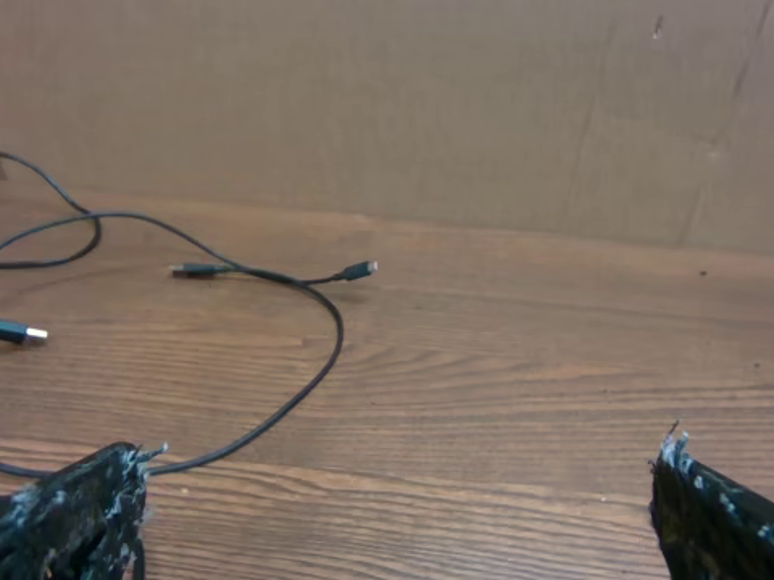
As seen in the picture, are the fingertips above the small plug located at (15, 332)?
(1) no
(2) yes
(1)
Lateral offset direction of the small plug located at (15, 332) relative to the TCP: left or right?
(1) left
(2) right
(1)
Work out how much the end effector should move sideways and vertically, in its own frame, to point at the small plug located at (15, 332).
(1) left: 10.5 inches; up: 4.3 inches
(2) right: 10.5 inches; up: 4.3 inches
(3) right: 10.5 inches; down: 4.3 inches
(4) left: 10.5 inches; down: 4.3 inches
(4)
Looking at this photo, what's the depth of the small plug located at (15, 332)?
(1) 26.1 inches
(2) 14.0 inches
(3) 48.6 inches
(2)
